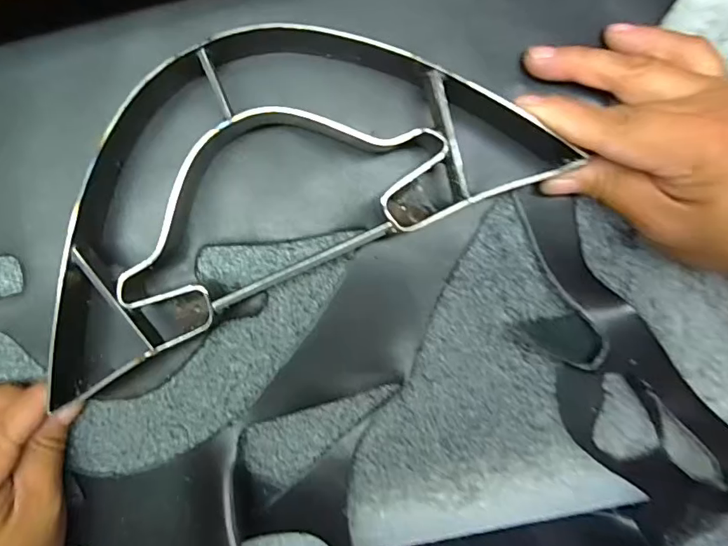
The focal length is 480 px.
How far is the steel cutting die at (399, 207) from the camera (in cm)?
23.9
